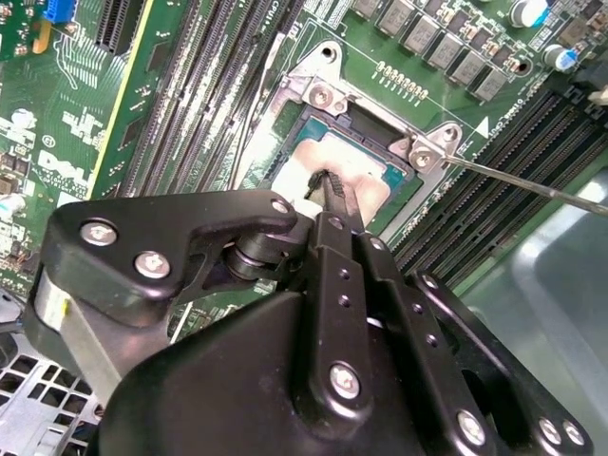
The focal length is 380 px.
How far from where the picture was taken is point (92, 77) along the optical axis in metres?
0.142

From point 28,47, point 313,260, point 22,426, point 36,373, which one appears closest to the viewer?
point 313,260

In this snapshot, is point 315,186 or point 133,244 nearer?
point 133,244

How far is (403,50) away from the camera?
0.133m

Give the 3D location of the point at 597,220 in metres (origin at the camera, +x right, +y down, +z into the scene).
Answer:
(0.121, -0.002, 0.153)

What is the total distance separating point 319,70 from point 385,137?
0.119ft

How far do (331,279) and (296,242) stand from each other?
0.092 ft

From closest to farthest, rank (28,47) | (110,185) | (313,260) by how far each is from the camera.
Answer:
(313,260) → (28,47) → (110,185)

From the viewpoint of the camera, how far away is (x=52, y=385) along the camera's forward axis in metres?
0.239

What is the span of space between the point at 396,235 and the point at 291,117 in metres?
0.072

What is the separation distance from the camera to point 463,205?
0.164 metres

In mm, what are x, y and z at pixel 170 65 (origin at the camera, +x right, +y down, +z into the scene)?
(-48, -58, 135)

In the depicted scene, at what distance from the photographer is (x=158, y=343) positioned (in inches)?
2.79

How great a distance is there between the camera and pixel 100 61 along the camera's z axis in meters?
0.139

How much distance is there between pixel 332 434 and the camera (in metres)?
0.060

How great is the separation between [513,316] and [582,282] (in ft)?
0.099

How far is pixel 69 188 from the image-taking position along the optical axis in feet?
0.555

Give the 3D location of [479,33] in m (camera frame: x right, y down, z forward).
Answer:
(0.061, -0.066, 0.129)

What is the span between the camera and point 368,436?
6.4 centimetres

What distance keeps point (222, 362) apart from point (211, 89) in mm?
109

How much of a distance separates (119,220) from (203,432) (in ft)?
0.152

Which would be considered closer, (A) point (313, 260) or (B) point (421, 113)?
(A) point (313, 260)

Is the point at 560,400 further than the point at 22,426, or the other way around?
the point at 22,426
